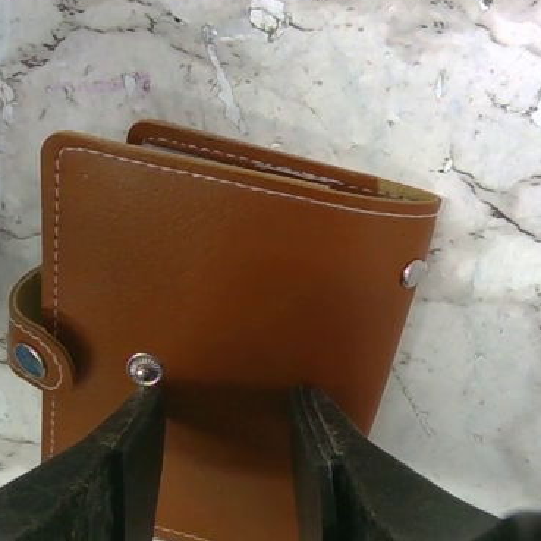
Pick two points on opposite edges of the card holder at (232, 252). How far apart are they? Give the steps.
Physical size ≈ 8.9 cm
Opposite edges: (14, 289), (383, 387)
Apparent size = √((383 − 14)² + (387 − 289)²) = 382 px
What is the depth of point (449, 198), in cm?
13.6
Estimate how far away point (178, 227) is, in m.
0.130
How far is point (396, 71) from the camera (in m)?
0.129
